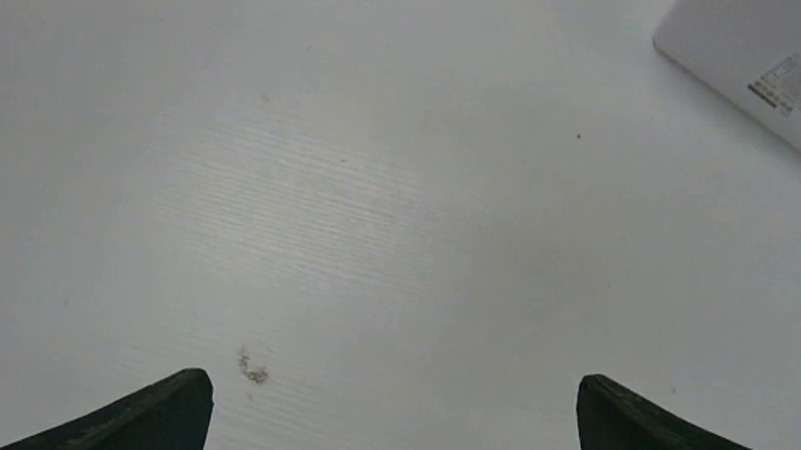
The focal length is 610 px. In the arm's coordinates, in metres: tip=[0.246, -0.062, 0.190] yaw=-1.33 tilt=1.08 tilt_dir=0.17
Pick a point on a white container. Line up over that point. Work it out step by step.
White container: at (776, 25)
Where the gripper would land: (358, 409)
Offset right in the picture: about 0.213 m
Offset up in the picture: about 0.201 m
Picture right, in the arm's axes = (cos(yaw), sin(yaw)) = (cos(-1.33), sin(-1.33)) = (0.238, -0.971)
Picture up, in the arm's axes = (-sin(yaw), cos(yaw)) = (0.971, 0.238)
Move = offset right * picture right + offset up * picture up = 0.213 * (0.238, -0.971) + 0.201 * (0.971, 0.238) = (0.246, -0.159) m
New position = tip + move = (0.246, -0.062) + (0.246, -0.159) = (0.492, -0.221) m
Distance to move = sqrt(0.246^2 + (-0.159)^2) = 0.293 m
Lined up before the move (within 0.02 m)? 0.293 >= 0.02, so no
